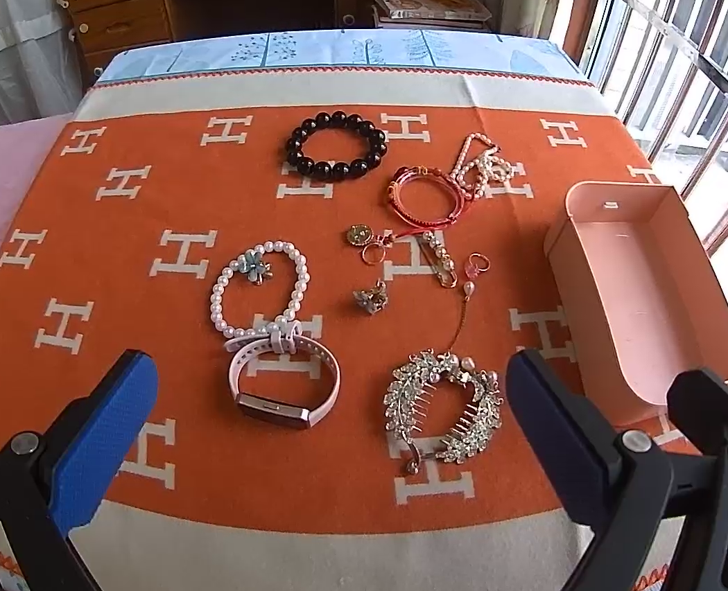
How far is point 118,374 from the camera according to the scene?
92 millimetres

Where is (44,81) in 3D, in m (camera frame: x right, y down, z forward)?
(-1.028, -0.643, 0.945)

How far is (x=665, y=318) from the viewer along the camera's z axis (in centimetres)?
28.3

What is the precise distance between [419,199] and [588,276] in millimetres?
151

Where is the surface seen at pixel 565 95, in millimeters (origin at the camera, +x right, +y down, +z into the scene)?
(251, -231, 435)

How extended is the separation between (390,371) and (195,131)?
29.9 centimetres

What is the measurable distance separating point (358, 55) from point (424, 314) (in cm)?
35.5

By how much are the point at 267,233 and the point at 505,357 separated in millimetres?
195

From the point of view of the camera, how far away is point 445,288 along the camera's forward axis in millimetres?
297

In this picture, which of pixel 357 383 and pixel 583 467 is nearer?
pixel 583 467

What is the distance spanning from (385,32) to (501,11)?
1.359 feet

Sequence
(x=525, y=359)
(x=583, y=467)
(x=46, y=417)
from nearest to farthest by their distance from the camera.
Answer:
(x=583, y=467)
(x=525, y=359)
(x=46, y=417)

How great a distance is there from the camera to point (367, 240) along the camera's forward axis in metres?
0.311

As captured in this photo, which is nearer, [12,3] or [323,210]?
[323,210]

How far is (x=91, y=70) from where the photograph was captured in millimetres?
1031

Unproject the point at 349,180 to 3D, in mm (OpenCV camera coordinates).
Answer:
(-12, -96, 347)

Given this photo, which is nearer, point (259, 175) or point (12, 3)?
point (259, 175)

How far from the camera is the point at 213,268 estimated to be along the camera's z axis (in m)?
0.299

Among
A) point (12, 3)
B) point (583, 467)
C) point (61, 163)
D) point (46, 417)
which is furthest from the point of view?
point (12, 3)

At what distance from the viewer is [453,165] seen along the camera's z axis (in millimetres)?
361

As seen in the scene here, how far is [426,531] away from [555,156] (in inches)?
13.59

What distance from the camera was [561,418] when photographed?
0.087 metres

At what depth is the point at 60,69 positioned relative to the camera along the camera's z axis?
99.2cm
